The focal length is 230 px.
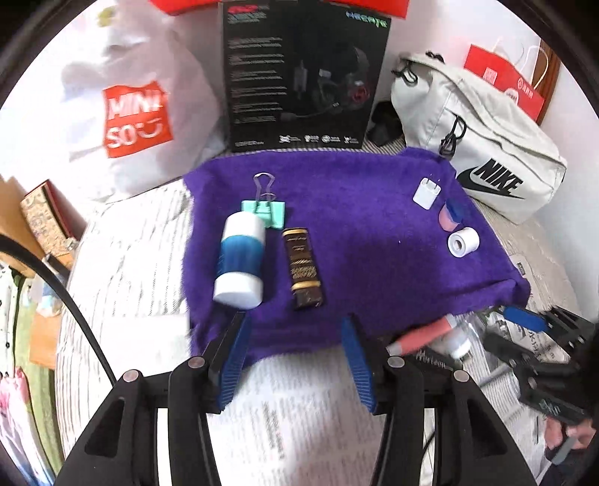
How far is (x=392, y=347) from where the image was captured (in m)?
0.147

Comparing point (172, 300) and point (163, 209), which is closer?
point (172, 300)

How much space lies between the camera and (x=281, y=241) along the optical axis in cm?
21.6

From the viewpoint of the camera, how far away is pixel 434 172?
270 millimetres

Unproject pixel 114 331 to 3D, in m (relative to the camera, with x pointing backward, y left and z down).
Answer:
(-0.156, 0.168, 0.066)

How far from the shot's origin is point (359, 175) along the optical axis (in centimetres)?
26.9

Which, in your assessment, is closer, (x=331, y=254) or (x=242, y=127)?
(x=331, y=254)

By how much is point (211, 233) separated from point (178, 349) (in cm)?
10.4

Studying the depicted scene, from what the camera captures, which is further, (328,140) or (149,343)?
(328,140)

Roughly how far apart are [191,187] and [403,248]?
236 millimetres

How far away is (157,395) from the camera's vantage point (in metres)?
0.061

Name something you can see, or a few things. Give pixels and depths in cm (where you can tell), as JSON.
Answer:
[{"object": "newspaper", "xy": [300, 419], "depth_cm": 13.8}, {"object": "small clear bottle", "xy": [459, 338]}, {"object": "pink tube", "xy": [423, 337], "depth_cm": 15.3}, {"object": "mint binder clip", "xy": [264, 209], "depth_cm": 21.8}, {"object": "white plug adapter", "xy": [427, 193], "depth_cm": 24.4}, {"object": "purple towel", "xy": [374, 254], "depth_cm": 21.4}]

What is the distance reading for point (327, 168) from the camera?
0.260 meters

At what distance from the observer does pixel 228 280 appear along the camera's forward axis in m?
0.155

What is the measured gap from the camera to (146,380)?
65 mm

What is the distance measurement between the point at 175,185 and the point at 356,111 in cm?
27.4

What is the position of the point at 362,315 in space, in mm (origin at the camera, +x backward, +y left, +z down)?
(-181, -55, 46)

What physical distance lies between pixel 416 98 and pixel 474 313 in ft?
1.018
